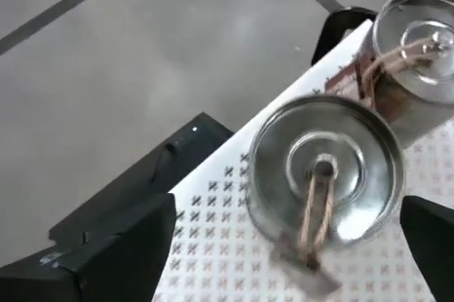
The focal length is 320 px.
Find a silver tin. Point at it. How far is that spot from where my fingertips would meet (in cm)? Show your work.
Where the fingertips would meet: at (290, 216), depth ≈ 11.0 cm
Silver tin: at (321, 129), depth ≈ 15.1 cm
Ahead = object depth - fingertip depth = 15.1 - 11.0 = 4.1 cm
Right of the fingertips ≈ 1.8 cm
Down from the fingertips ≈ -3.4 cm
Straight-line distance = √(ahead² + right² + down²) = √(4.1² + 1.8² + (-3.4)²) = 5.6 cm
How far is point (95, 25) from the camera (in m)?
1.421
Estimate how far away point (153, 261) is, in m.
0.090
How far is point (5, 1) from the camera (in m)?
1.457
